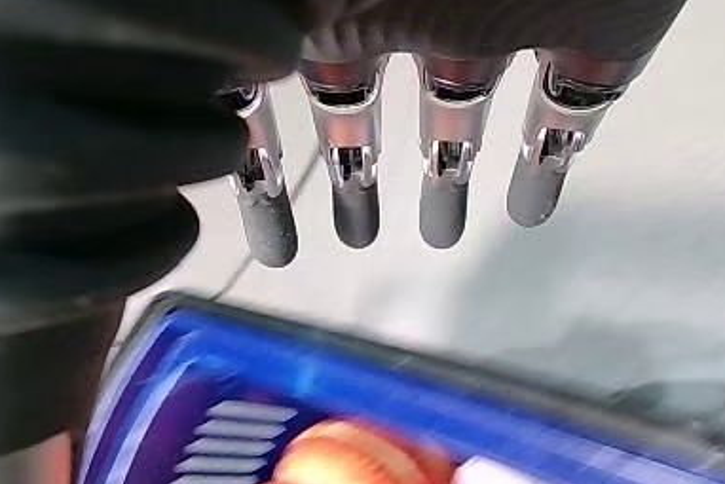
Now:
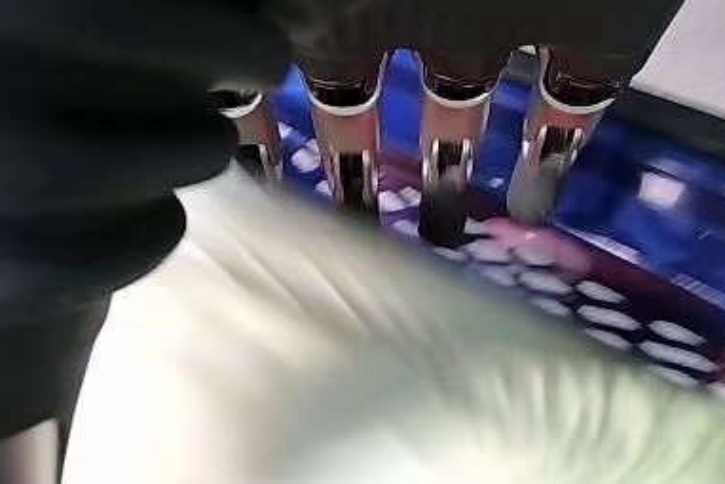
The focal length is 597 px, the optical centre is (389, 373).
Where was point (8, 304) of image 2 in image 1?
on the gripper
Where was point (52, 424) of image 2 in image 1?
on the gripper
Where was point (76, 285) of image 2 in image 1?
on the gripper
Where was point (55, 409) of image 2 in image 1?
on the gripper
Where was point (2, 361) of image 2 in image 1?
on the gripper
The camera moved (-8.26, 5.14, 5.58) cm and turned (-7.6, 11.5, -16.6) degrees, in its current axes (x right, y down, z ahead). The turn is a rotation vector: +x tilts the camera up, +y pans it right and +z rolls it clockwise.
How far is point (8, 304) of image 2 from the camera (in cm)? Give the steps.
Same point in image 1: it moves with the camera, so can't triangulate
Estimated depth ≈ 4.9 cm
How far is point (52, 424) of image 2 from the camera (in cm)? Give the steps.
Same point in image 1: it moves with the camera, so can't triangulate
Estimated depth ≈ 6.0 cm
